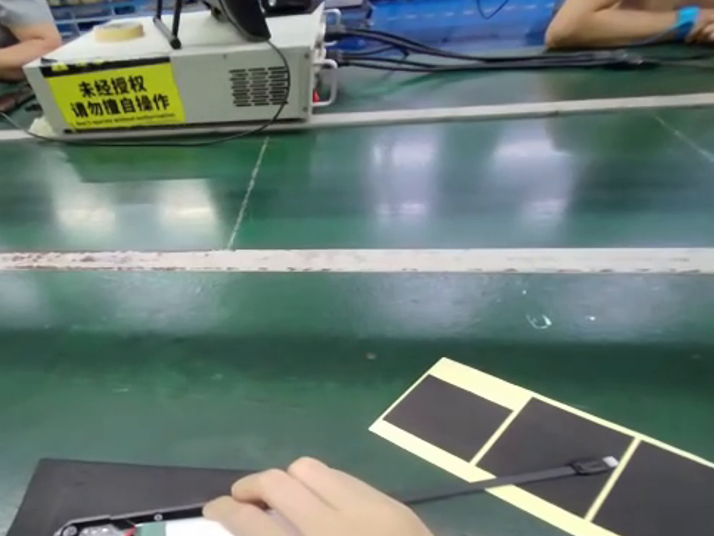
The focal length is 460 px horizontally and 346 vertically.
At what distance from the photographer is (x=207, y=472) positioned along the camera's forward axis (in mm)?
249

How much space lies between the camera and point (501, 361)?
0.364m

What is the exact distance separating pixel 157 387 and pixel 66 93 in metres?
0.719

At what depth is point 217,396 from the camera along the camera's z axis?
0.303 metres

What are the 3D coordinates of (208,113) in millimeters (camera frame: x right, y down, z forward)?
(-236, -314, 780)

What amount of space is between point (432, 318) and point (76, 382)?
292 mm

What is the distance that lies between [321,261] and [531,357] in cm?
20.9

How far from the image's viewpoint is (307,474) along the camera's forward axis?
18.5 centimetres

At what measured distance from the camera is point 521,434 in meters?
0.303

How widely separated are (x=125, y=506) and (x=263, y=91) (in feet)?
2.501

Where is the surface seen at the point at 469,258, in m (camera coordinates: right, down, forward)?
(0.098, -0.006, 0.481)

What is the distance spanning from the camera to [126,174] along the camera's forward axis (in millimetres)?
836

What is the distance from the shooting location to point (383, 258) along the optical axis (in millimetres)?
469

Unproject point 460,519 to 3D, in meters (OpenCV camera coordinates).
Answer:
(0.061, 0.184, 0.244)

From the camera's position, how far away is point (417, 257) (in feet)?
1.556

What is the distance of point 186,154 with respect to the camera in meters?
0.812
